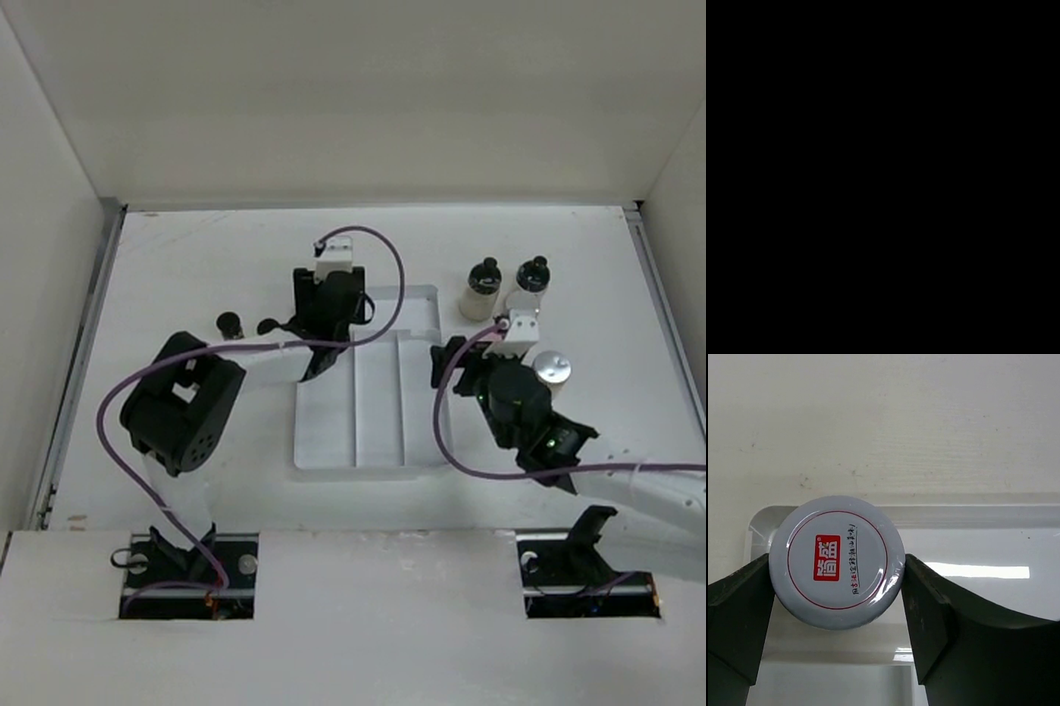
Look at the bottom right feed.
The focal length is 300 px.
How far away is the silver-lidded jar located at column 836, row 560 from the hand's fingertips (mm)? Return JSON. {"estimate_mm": 21}
